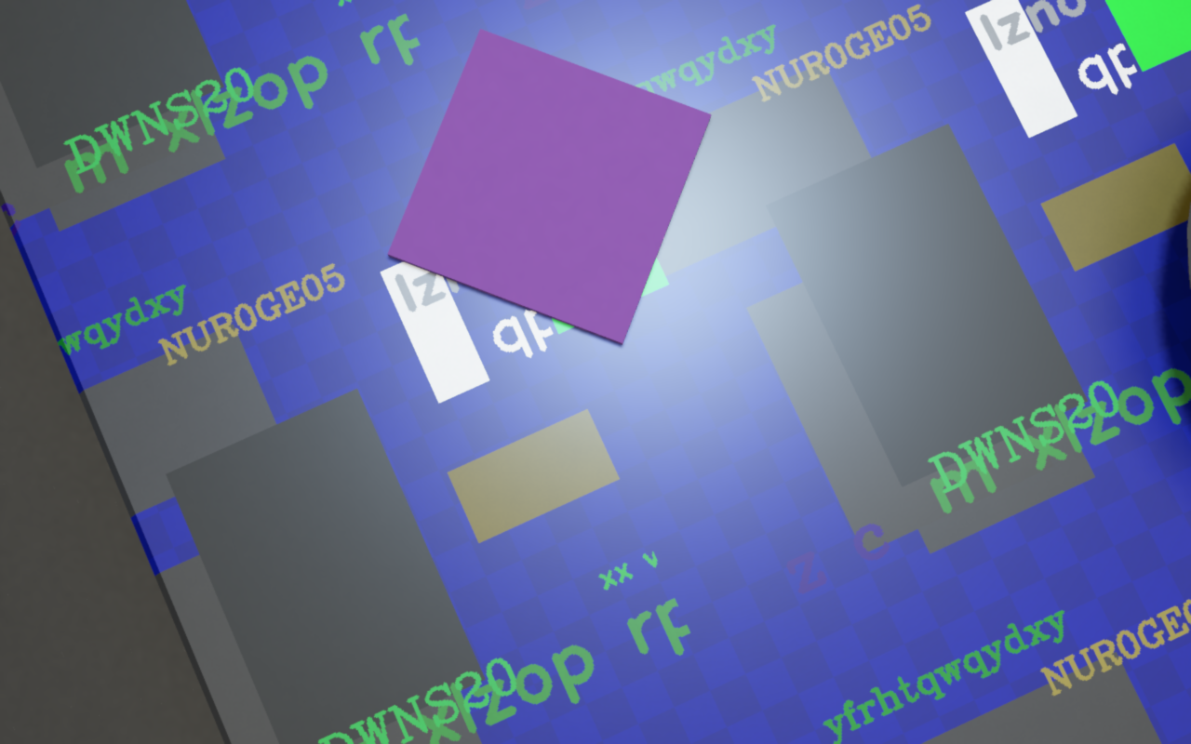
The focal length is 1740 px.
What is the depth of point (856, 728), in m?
0.429
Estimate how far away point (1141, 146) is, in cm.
45.1
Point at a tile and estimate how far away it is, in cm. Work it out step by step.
Position in the image: (550, 186)
Edges: (434, 140), (666, 230)
Size in the image = sqrt((666 - 434)**2 + (230 - 140)**2) = 249 px
Real size ~ 6.4 cm
Depth = focal length * real size / size in the image = 1740 * 6.4 / 249 = 44.7 cm
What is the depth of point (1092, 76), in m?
0.454
